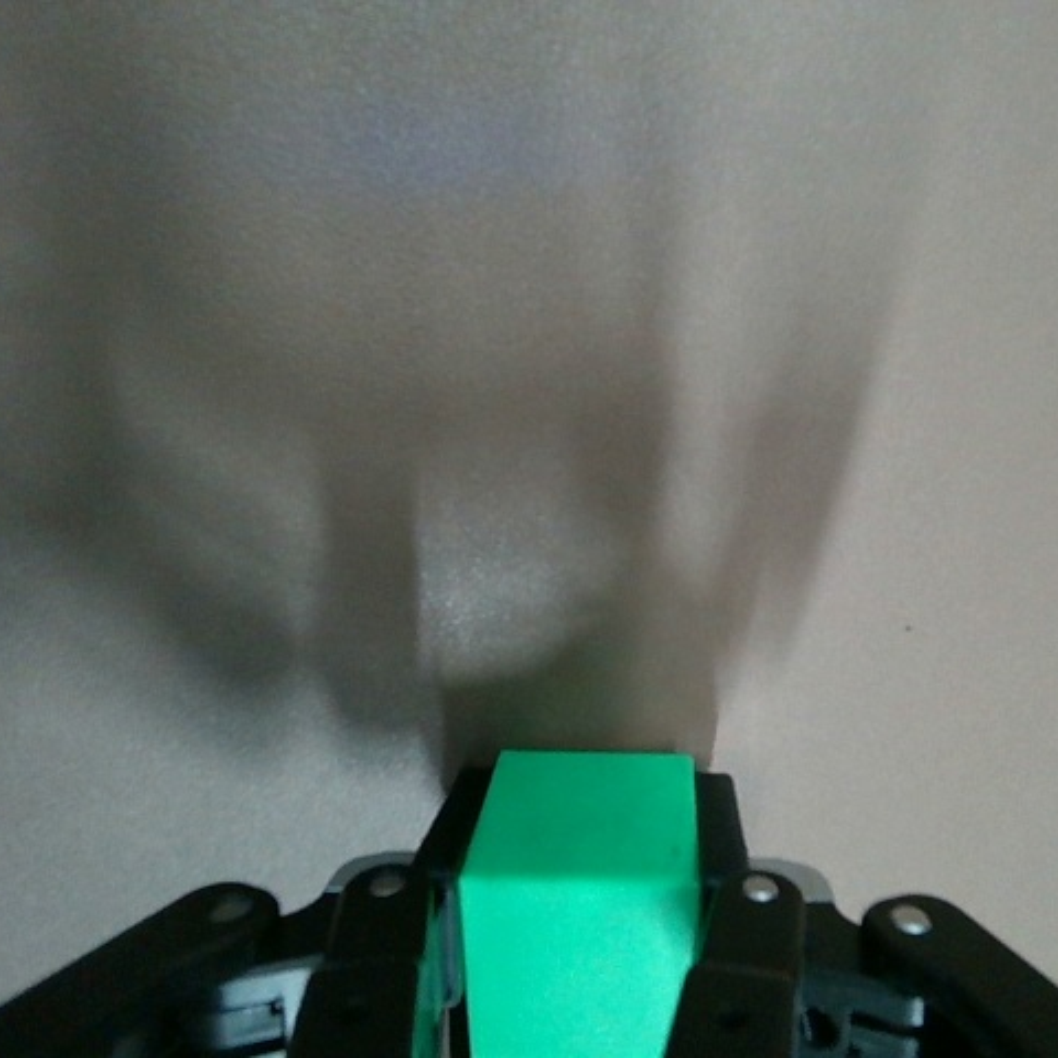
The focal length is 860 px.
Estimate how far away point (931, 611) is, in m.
0.16
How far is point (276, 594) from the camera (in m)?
0.14
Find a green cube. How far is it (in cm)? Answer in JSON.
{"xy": [583, 893], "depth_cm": 12.0}
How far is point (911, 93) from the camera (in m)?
0.12
